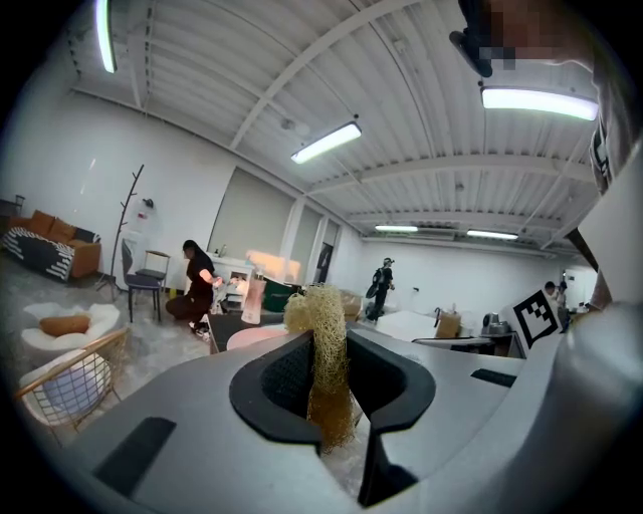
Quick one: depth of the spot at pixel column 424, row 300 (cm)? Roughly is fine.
411

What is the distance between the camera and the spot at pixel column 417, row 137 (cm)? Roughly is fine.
152

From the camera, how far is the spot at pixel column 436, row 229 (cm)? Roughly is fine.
368

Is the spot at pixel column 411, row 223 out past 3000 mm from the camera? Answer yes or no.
Yes.

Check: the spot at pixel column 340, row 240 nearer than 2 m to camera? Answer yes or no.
No.

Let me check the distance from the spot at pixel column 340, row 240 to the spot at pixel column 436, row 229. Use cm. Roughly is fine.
290

